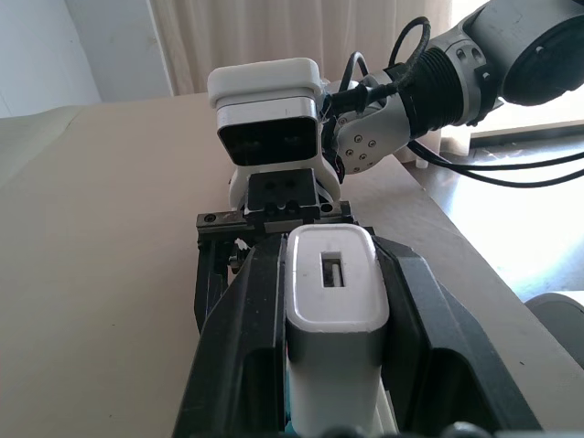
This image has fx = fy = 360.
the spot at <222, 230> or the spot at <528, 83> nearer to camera The spot at <222, 230>, by the look of it.
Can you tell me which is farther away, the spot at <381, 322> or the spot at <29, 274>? I'd go with the spot at <29, 274>.
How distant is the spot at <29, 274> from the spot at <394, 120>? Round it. They're about 29cm apart.
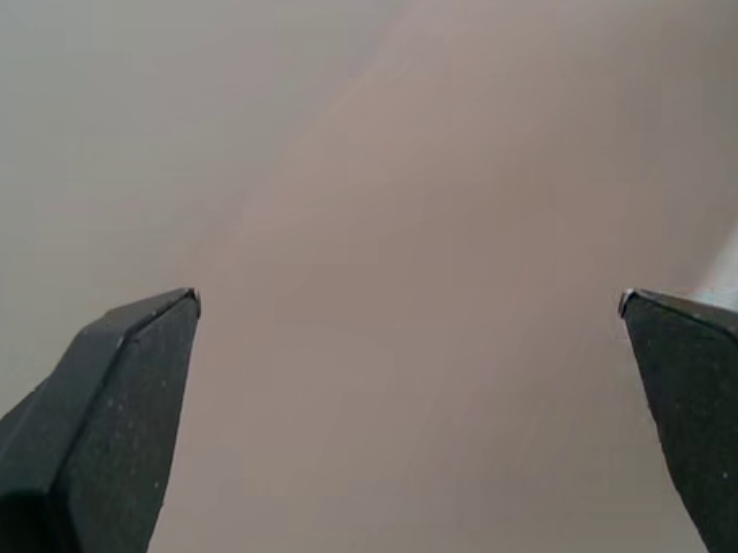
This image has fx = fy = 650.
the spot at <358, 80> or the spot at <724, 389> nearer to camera The spot at <724, 389>, by the look of it.
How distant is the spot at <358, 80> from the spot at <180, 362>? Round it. They're about 29cm apart.
